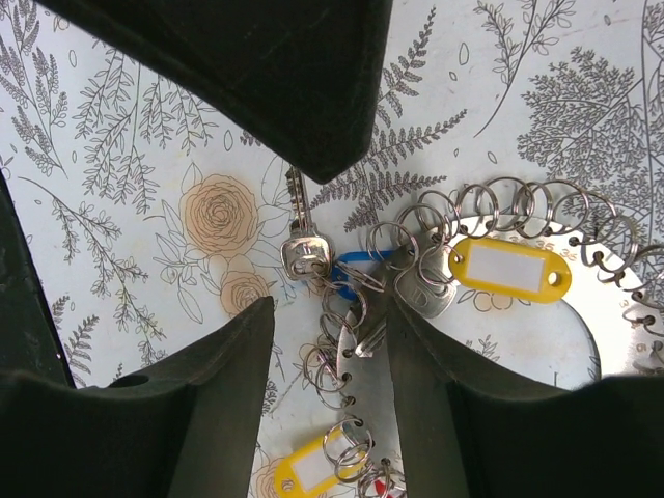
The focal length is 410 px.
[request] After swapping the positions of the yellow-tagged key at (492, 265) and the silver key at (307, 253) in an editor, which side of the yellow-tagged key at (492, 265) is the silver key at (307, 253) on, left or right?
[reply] right
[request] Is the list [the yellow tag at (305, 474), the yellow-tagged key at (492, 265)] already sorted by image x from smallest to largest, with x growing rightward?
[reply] yes
